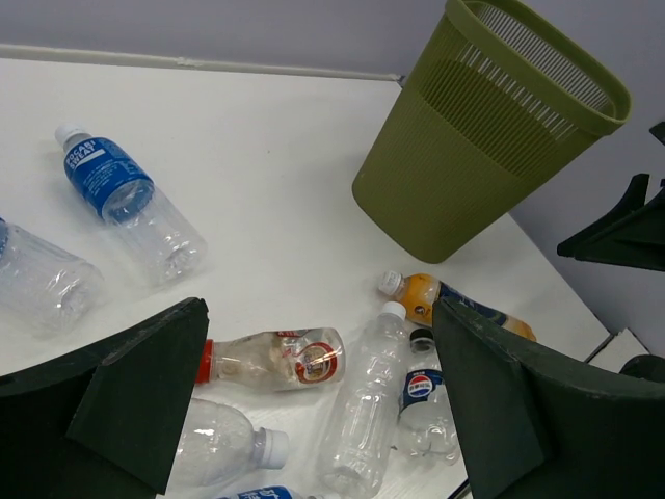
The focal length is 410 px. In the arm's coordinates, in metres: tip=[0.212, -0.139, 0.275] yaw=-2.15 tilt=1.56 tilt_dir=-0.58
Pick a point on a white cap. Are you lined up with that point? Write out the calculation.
White cap: pixel (389, 285)
Spot straight below the gripper: (208, 445)
Gap right in the picture ≈ 0.191 m
Gap up in the picture ≈ 0.214 m
Picture right, in the arm's axes = (cos(yaw), sin(yaw)) = (cos(-2.15), sin(-2.15)) = (-0.547, -0.837)
Picture up, in the arm's axes = (-sin(yaw), cos(yaw)) = (0.837, -0.547)
Move = gap right × picture right + gap up × picture up = 0.191 × (-0.547, -0.837) + 0.214 × (0.837, -0.547) = (0.075, -0.277) m
Goal = tip + move = (0.212, -0.139) + (0.075, -0.277) = (0.287, -0.416) m
Distance to move = √(0.075² + (-0.277)²) = 0.287 m
Lined up (within 0.02 m)? 0.287 ≥ 0.02, so no
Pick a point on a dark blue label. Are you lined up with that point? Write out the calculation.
Dark blue label: pixel (98, 166)
Spot straight below the gripper: (208, 445)
Gap right in the picture ≈ -0.157 m
Gap up in the picture ≈ 0.240 m
Picture right, in the arm's axes = (cos(yaw), sin(yaw)) = (cos(-2.15), sin(-2.15)) = (-0.547, -0.837)
Picture up, in the arm's axes = (-sin(yaw), cos(yaw)) = (0.837, -0.547)
Move = gap right × picture right + gap up × picture up = -0.157 × (-0.547, -0.837) + 0.240 × (0.837, -0.547) = (0.287, 0.000) m
Goal = tip + move = (0.212, -0.139) + (0.287, 0.000) = (0.499, -0.139) m
Distance to move = √(0.287² + 0.000²) = 0.287 m
Lined up (within 0.02 m)? 0.287 ≥ 0.02, so no
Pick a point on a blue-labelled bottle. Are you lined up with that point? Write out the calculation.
Blue-labelled bottle: pixel (167, 246)
Spot straight below the gripper: (208, 445)
Gap right in the picture ≈ -0.073 m
Gap up in the picture ≈ 0.185 m
Picture right, in the arm's axes = (cos(yaw), sin(yaw)) = (cos(-2.15), sin(-2.15)) = (-0.547, -0.837)
Picture up, in the arm's axes = (-sin(yaw), cos(yaw)) = (0.837, -0.547)
Move = gap right × picture right + gap up × picture up = -0.073 × (-0.547, -0.837) + 0.185 × (0.837, -0.547) = (0.195, -0.040) m
Goal = tip + move = (0.212, -0.139) + (0.195, -0.040) = (0.407, -0.179) m
Distance to move = √(0.195² + (-0.040)²) = 0.199 m
Lined up (within 0.02 m)? 0.199 ≥ 0.02, so no
